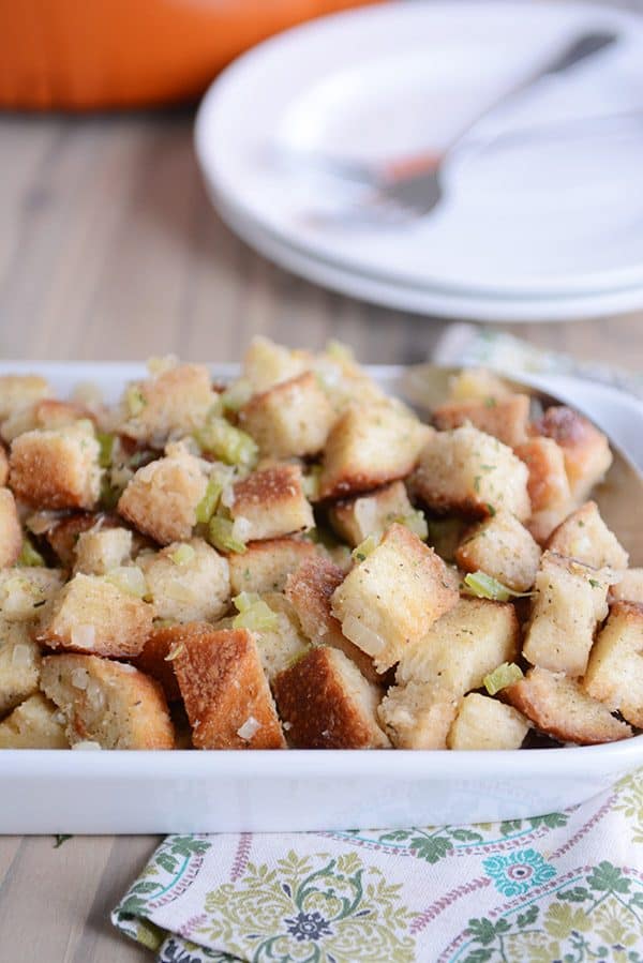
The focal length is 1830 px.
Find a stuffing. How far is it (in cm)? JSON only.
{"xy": [393, 597], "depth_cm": 39.4}
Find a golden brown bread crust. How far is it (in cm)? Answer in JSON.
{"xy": [226, 691], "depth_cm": 38.6}
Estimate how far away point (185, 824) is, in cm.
40.0
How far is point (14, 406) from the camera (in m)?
0.47
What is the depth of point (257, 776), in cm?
37.6
